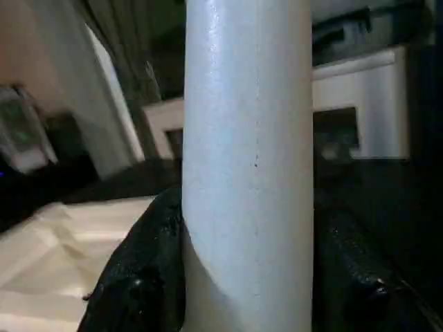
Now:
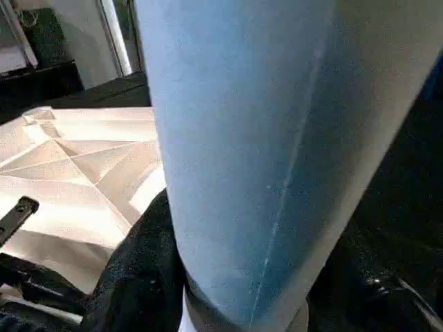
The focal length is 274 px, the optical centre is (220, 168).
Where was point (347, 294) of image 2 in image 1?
on the gripper
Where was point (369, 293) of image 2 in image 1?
on the gripper
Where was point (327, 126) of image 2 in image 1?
out of view
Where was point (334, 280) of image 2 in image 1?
on the gripper
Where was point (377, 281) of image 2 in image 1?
on the gripper
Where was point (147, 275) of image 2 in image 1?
on the gripper
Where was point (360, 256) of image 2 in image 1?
on the gripper
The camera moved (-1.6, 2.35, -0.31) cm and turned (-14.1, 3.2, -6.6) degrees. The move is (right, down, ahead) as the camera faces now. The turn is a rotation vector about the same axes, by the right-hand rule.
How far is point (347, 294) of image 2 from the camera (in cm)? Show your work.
Same point in image 1: it moves with the camera, so can't triangulate
Depth by eye ≈ 7.2 cm
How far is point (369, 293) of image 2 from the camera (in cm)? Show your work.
Same point in image 1: it moves with the camera, so can't triangulate
Depth by eye ≈ 6.6 cm
